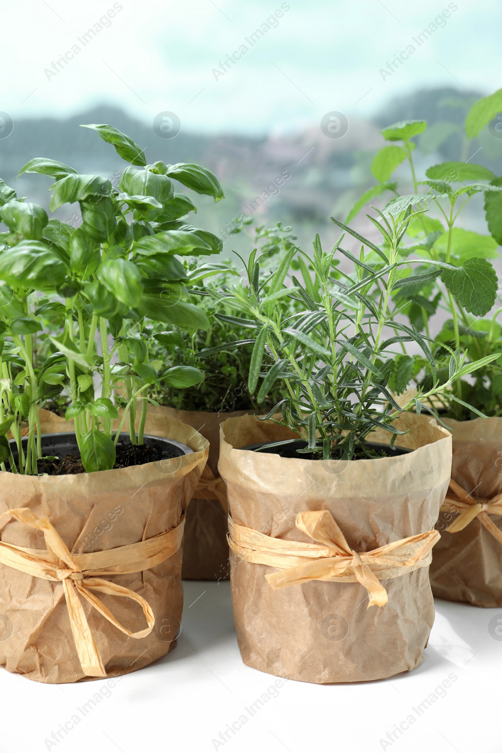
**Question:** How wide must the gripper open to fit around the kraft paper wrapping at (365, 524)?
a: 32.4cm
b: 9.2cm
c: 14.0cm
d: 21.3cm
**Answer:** c

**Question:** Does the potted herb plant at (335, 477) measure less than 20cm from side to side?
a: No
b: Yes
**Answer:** b

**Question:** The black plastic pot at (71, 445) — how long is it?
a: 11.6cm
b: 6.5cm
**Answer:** a

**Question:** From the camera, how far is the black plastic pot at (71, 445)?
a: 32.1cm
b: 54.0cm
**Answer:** b

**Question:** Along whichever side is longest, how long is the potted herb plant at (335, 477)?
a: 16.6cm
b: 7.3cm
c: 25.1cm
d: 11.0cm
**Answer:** c

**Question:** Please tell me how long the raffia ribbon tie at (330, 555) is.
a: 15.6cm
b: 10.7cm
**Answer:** b

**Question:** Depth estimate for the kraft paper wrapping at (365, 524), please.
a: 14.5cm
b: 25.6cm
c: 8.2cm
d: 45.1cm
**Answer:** d

